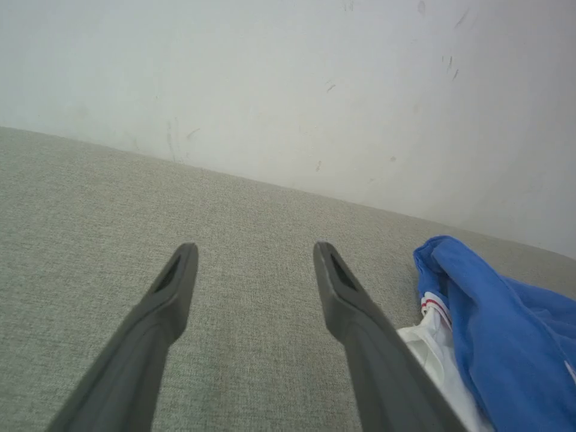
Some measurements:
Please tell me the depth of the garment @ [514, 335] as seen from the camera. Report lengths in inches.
roughly 7.3 in
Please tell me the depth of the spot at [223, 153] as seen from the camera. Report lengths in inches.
roughly 20.5 in
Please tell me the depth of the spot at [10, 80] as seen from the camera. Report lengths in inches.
roughly 16.7 in
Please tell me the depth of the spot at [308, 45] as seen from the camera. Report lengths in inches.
roughly 17.3 in
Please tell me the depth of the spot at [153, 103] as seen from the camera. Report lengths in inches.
roughly 18.3 in
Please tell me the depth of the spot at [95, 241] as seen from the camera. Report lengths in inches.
roughly 8.2 in
